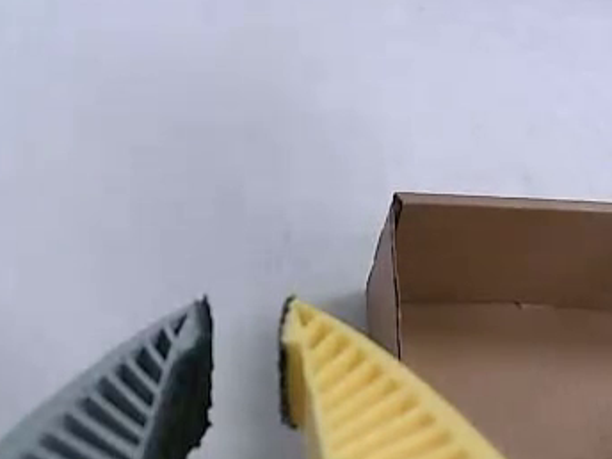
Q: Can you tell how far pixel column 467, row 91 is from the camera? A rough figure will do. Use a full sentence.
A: The distance between the lens and pixel column 467, row 91 is 12 inches.
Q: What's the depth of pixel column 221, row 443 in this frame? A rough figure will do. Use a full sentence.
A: Seen from the camera, pixel column 221, row 443 lies at a depth of 9 inches.
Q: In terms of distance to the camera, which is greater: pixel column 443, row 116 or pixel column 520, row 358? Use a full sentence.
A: Measured from the camera, the farther of pixel column 443, row 116 and pixel column 520, row 358 is pixel column 443, row 116.
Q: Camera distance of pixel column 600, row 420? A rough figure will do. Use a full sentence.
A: From the viewpoint of this photo, pixel column 600, row 420 is 10 inches away.
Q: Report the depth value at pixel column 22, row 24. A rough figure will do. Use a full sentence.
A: From the viewpoint of this photo, pixel column 22, row 24 is 11 inches away.
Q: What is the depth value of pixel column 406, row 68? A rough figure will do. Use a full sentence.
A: The range from the camera to pixel column 406, row 68 is 12 inches.
